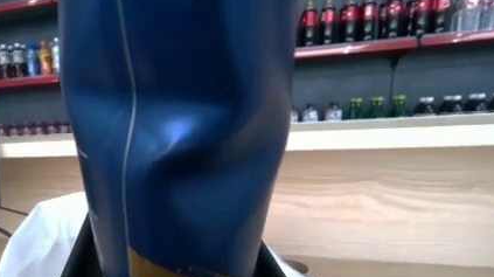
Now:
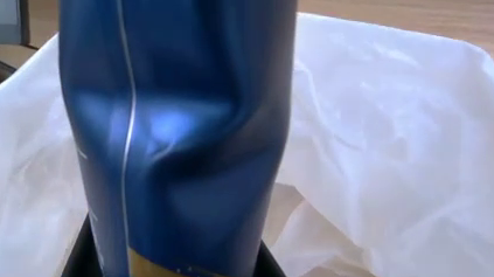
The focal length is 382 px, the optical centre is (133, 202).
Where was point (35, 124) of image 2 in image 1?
[29, 247]
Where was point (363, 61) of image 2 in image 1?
hidden
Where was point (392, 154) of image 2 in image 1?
hidden
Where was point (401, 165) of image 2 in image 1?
hidden
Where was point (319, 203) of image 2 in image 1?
hidden
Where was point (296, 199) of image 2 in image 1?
out of view
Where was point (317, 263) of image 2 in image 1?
out of view
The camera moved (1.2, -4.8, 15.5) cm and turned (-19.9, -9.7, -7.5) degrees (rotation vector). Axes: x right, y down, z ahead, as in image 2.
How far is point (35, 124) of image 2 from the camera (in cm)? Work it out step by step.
Match in image 1: (29, 247)
Lens distortion: small
Corrected for the turn = (29, 247) rotated by (19.9, 9.7, 7.5) degrees = (99, 103)
Shift in x = 99 - 35 = 64 px
Pixels from centre = 99 - 133 = -34 px
Depth = (focal length * move right - pixels from centre * move ahead) / shift = (382 * 1.2 - (-34) * 15.5) / 64 = (458.4 - (-527)) / 64 = 985.4 / 64 = 15.4 cm
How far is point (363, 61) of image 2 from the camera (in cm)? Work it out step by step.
Match in image 1: hidden, so can't triangulate
Depth by eye: about 14.6 cm
